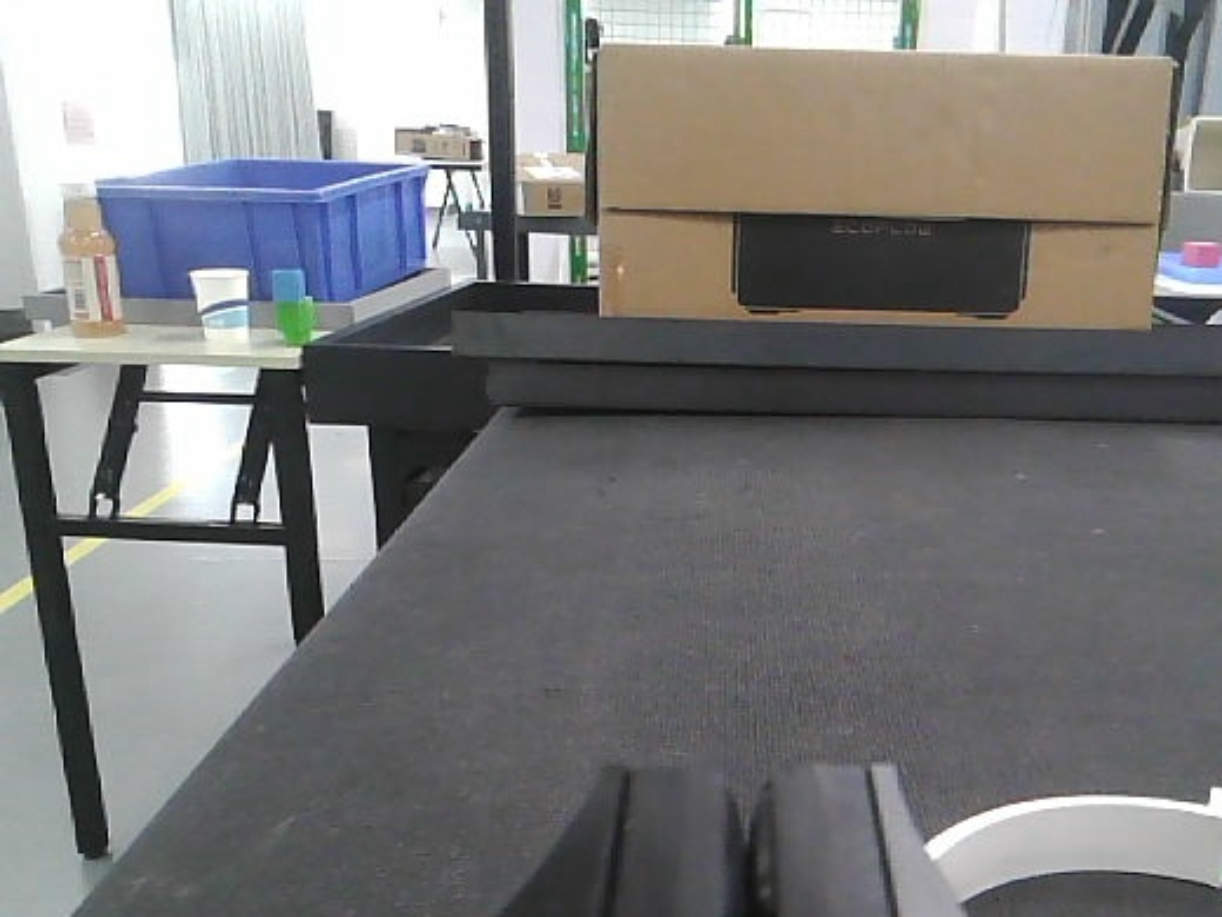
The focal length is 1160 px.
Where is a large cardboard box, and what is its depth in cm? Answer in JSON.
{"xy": [882, 142], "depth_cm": 90.4}
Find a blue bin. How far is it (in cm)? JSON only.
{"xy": [257, 222], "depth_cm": 139.3}
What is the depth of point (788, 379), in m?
0.93
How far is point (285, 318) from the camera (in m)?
1.31
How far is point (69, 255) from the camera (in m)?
1.32
